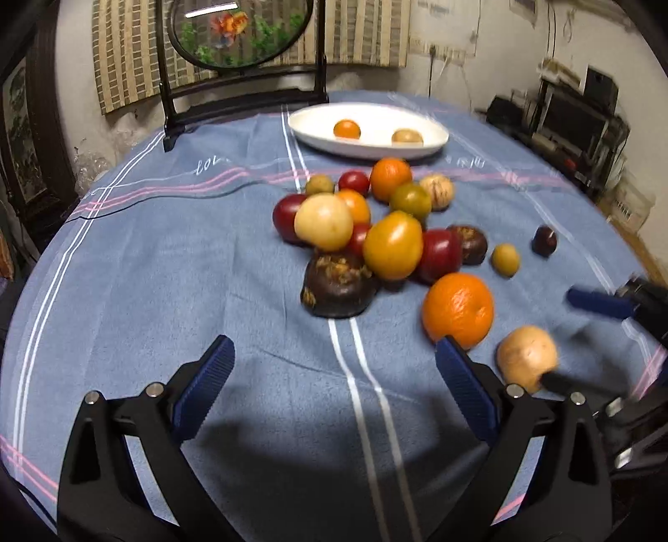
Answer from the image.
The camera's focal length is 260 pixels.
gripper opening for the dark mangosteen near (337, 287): 5.0 centimeters.
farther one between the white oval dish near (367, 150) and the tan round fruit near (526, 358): The white oval dish.
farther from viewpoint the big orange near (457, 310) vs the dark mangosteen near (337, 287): The dark mangosteen.
